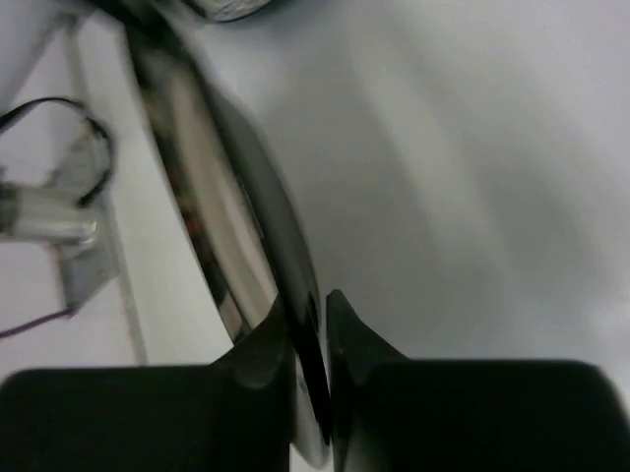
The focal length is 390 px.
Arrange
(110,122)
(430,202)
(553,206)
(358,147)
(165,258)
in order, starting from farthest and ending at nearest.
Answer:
(110,122) > (165,258) > (358,147) > (430,202) > (553,206)

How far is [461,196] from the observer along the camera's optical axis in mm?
231

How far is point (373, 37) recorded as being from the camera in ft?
0.895

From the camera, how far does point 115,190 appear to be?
17.44 inches

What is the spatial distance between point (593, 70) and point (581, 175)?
5.6 cm

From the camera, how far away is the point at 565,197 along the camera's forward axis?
0.201 metres

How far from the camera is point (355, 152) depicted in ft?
0.896

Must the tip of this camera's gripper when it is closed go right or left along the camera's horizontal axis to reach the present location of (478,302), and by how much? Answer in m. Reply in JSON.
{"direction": "right", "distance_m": 0.092}

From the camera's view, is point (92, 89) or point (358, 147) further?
point (92, 89)

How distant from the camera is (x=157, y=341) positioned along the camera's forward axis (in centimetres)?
37.8

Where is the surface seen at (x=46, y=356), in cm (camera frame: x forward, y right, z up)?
(49.5, -35.7, -15.0)

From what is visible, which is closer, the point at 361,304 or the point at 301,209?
the point at 361,304

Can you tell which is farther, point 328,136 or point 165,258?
point 165,258

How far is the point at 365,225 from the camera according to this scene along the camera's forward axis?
0.263m

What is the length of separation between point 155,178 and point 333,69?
224 mm

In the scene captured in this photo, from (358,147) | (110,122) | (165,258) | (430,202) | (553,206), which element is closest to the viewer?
(553,206)

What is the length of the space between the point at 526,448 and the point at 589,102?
0.227 meters

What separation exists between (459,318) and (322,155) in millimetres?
148

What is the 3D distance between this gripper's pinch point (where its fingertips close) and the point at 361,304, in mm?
117

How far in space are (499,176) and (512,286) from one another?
0.063 meters

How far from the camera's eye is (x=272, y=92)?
1.055ft

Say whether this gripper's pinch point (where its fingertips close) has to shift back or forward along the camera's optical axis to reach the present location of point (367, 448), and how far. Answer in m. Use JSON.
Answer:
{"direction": "back", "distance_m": 0.093}

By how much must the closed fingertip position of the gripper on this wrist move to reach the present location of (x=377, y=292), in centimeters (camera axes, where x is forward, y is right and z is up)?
(10.6, 3.9, -1.2)

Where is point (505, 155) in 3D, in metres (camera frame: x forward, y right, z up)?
(0.219, 0.104, 0.048)

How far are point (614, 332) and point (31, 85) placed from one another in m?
0.781

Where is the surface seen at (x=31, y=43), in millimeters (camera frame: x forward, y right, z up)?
(615, -465, 316)

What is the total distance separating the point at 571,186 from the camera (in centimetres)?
20.0
